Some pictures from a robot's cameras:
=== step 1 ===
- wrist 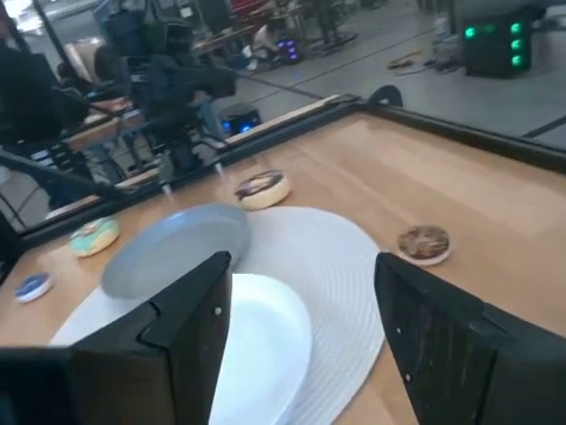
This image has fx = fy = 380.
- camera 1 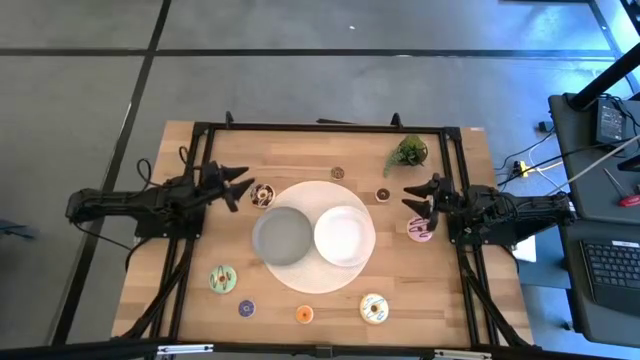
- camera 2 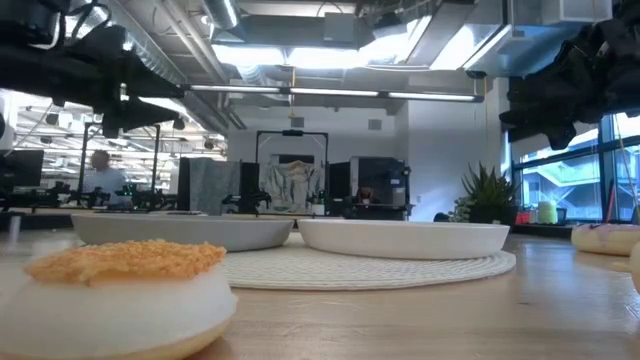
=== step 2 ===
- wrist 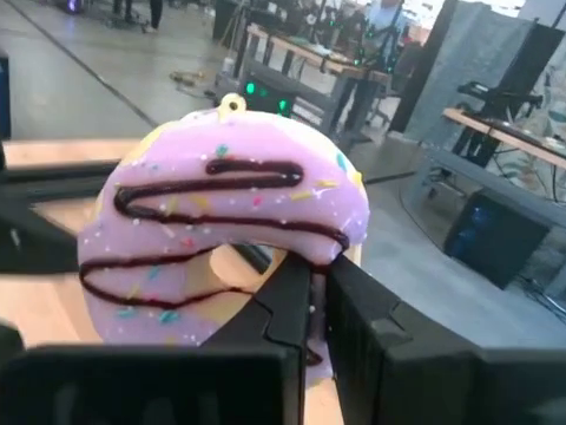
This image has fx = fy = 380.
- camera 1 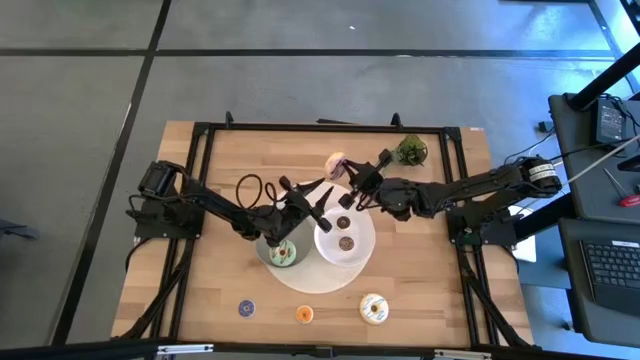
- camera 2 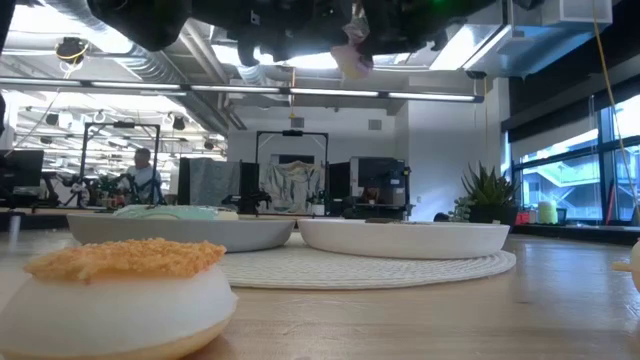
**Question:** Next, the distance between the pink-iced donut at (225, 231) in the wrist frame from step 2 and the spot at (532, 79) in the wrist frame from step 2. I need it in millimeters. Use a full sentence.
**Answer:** Going straight from the pink-iced donut at (225, 231) in the wrist frame from step 2 to the spot at (532, 79) in the wrist frame from step 2 covers 4929 millimeters.

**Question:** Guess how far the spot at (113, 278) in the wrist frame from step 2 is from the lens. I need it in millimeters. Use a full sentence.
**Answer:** The z-distance from the camera to the spot at (113, 278) in the wrist frame from step 2 is 98 millimeters.

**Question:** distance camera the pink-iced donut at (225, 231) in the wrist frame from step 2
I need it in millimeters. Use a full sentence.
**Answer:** The camera sees the pink-iced donut at (225, 231) in the wrist frame from step 2 at a depth of 97 millimeters.

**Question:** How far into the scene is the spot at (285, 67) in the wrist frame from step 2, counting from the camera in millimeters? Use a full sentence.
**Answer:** From the lens, the spot at (285, 67) in the wrist frame from step 2 is about 3788 millimeters away.

